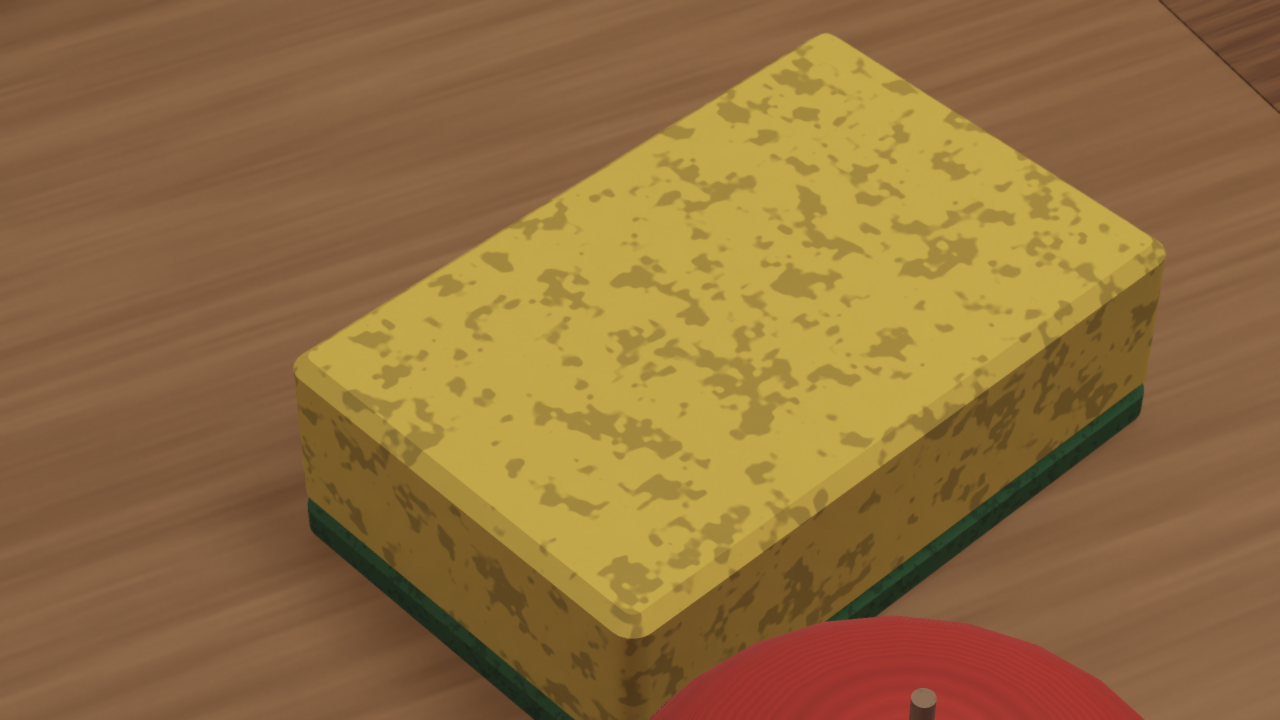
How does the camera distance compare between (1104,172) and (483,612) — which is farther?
(1104,172)

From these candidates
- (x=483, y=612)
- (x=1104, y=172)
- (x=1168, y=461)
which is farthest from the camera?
(x=1104, y=172)

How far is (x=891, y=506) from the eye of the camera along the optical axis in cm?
40.8

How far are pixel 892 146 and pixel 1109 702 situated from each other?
124 mm

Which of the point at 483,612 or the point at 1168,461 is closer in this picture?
the point at 483,612

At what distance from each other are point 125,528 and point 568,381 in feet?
0.226

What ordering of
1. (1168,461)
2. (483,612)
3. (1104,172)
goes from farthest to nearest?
1. (1104,172)
2. (1168,461)
3. (483,612)

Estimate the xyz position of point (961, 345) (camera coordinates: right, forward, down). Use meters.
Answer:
(0.041, 0.413, -0.002)

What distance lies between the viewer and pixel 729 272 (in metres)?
0.423

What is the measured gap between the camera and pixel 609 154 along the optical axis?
48.9 centimetres

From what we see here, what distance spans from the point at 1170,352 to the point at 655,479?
9.8cm

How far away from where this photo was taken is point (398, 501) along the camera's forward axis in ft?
1.336

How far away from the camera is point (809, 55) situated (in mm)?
455

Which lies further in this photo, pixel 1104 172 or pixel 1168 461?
pixel 1104 172

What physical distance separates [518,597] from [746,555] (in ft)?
0.095

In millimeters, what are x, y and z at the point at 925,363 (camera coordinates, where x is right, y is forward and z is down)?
(37, 411, 0)

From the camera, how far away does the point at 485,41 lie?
0.509 metres

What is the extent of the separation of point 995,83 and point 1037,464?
3.46 inches

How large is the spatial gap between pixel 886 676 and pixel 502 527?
0.251 ft

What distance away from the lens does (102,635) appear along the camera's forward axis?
1.380ft

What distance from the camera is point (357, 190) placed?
483 mm

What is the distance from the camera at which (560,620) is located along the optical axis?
390mm

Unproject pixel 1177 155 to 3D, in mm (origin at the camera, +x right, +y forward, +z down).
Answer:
(82, 490, -31)
